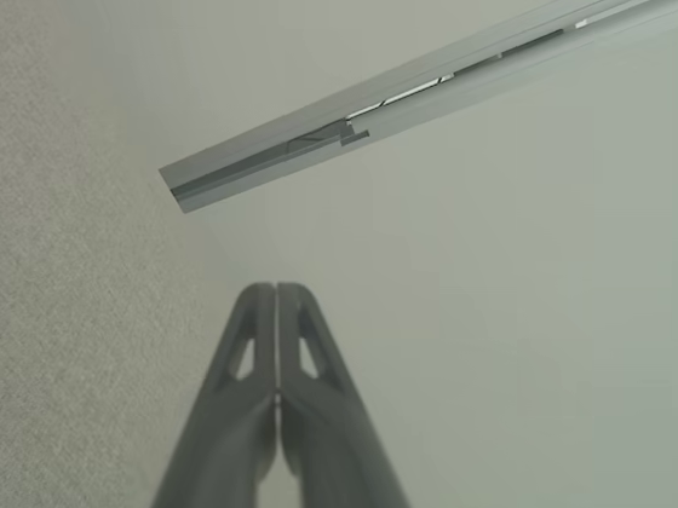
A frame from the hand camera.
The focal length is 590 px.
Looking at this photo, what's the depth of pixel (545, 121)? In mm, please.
Maybe 721 millimetres.

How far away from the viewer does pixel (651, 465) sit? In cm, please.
99.0 centimetres.

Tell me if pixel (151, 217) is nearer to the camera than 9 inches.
no

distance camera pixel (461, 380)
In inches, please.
It's roughly 35.5 inches from the lens.

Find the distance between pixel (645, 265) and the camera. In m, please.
Looks like 0.818 metres.

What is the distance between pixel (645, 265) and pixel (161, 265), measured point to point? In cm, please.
~69.0 centimetres

